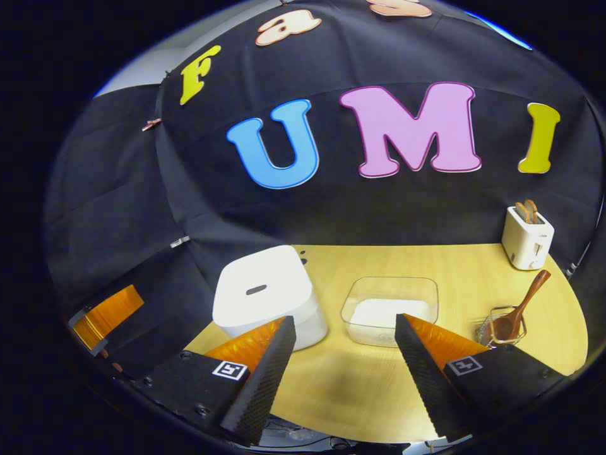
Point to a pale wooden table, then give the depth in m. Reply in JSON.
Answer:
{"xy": [374, 385], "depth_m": 0.269}

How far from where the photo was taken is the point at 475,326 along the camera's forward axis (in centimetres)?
28.9

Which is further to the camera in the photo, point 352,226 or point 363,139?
point 352,226

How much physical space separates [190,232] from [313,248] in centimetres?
58.3

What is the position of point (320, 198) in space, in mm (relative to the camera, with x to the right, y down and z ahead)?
(57, -113, 680)

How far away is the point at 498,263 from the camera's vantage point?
425mm

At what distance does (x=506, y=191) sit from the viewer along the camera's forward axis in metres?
0.394

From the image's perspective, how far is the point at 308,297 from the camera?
0.355 metres

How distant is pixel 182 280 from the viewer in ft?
2.773

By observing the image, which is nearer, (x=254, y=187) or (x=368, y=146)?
(x=368, y=146)

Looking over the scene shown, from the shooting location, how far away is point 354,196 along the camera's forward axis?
630 mm

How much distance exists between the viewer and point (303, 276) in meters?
0.421

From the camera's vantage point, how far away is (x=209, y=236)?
844 mm

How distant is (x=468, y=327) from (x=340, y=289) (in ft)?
1.323

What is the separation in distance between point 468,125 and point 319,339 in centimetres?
72.5

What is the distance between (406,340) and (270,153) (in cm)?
65.1

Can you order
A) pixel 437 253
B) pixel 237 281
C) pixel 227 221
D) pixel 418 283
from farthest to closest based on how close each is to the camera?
pixel 227 221, pixel 437 253, pixel 237 281, pixel 418 283

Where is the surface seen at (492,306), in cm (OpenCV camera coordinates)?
(47.4, 23.1, 30.9)

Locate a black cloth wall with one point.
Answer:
[121, 189]
